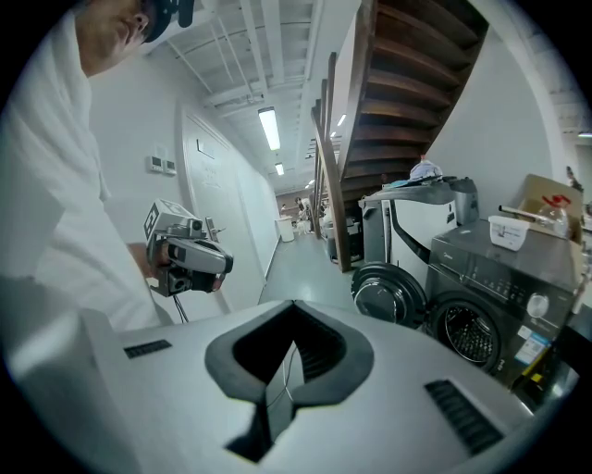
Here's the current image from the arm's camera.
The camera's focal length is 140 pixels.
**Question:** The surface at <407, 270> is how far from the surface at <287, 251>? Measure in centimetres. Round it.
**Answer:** I'd say 291 cm.

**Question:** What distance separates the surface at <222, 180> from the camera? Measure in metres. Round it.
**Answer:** 1.32 m from the camera.

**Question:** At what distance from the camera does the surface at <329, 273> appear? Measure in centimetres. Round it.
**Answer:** It's 206 cm away.

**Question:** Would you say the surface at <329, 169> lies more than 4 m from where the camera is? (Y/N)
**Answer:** N

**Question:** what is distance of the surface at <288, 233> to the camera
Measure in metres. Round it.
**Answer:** It's 4.24 m away.

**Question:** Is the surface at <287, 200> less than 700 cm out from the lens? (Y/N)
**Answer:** Y

